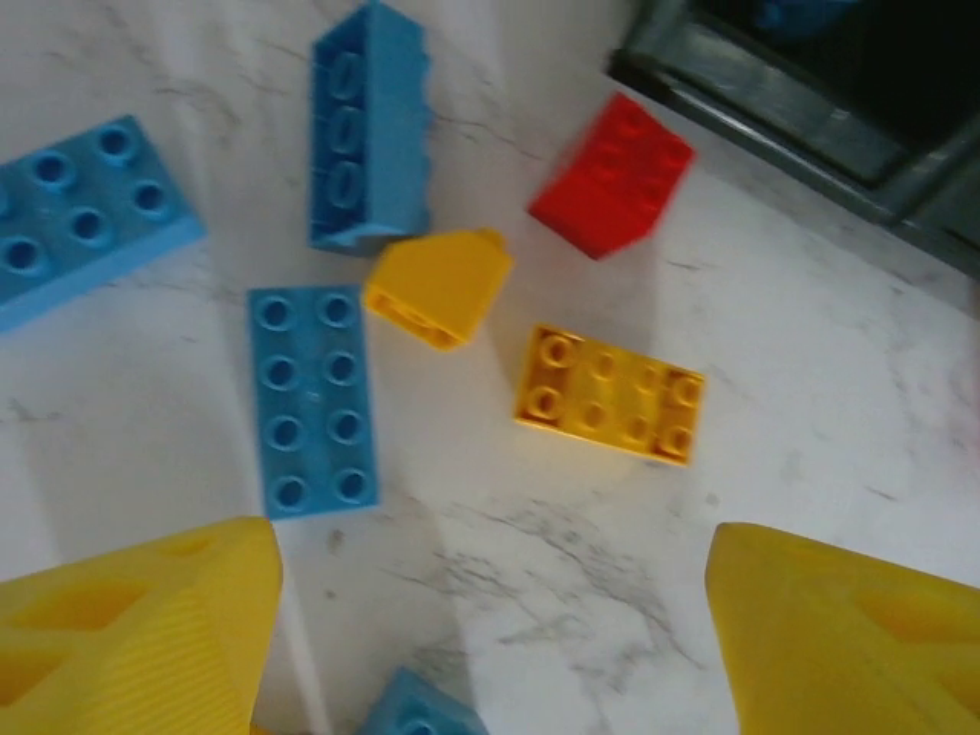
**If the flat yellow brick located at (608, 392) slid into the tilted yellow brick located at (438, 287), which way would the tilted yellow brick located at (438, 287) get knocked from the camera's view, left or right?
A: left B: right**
A

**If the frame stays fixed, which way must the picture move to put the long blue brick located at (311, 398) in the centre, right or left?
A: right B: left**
A

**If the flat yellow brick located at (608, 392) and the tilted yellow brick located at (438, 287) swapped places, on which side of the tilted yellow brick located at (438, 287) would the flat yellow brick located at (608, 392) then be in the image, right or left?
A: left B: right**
A

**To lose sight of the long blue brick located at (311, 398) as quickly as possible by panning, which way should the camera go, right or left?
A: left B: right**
B

